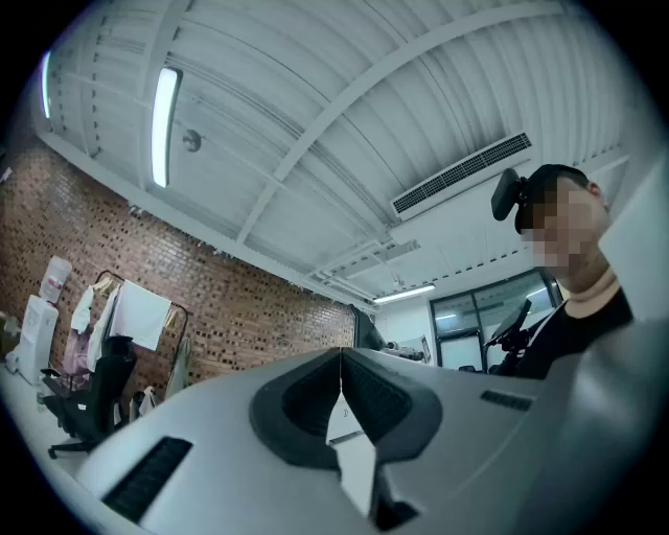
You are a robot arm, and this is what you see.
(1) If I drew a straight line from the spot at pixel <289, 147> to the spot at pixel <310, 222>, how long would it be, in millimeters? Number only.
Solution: 949
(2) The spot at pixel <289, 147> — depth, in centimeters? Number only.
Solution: 122.8
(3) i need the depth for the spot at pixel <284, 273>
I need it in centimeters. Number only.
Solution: 258.5
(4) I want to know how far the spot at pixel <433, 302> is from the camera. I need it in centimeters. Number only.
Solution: 333.2
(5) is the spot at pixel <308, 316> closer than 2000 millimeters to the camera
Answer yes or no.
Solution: no
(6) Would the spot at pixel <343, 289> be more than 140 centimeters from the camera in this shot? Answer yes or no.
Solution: yes
